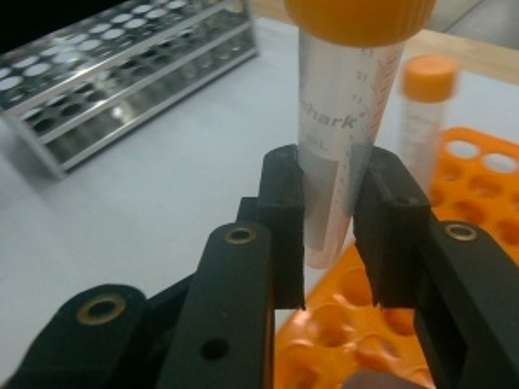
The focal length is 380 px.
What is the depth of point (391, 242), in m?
0.078
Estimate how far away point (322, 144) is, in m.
0.075
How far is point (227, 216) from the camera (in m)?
0.272
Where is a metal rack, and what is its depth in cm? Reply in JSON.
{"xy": [75, 87], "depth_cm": 30.3}
